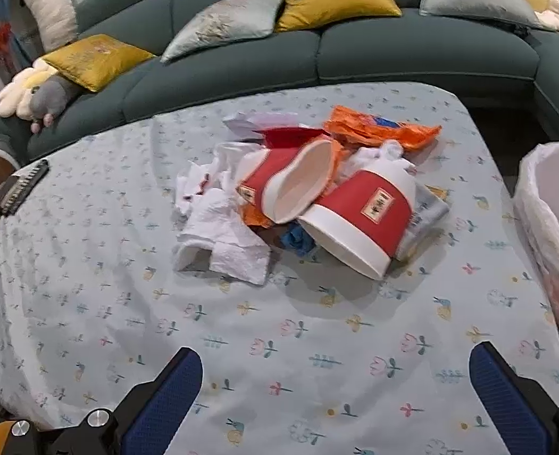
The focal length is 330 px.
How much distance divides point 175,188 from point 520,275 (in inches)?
16.55

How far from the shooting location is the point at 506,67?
0.722 meters

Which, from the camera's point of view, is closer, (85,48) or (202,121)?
(202,121)

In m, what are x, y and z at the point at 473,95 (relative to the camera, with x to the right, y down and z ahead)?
(0.586, -0.431, 0.836)

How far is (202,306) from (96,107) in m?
1.158

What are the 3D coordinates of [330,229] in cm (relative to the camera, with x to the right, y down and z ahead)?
(3.9, 0.1, 24.9)

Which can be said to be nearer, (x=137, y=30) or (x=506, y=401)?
(x=506, y=401)

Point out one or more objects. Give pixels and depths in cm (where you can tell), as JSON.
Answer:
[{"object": "remote", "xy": [21, 185]}, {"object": "green curved sofa", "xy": [417, 49], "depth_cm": 78.9}, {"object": "orange wrapper", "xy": [380, 129], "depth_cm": 37.9}, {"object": "table", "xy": [119, 278], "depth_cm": 34.8}]

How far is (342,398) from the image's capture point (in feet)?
0.691

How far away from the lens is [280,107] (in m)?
0.522

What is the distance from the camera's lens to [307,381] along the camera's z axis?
22.6 centimetres

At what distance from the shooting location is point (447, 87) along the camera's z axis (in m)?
0.834

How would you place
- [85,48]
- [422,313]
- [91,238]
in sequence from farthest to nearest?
1. [85,48]
2. [91,238]
3. [422,313]

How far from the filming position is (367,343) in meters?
0.234

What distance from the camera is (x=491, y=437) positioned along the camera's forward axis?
0.514ft

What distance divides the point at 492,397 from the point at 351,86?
1.794 ft

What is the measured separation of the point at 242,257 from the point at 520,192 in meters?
0.284

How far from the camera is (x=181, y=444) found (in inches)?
8.29
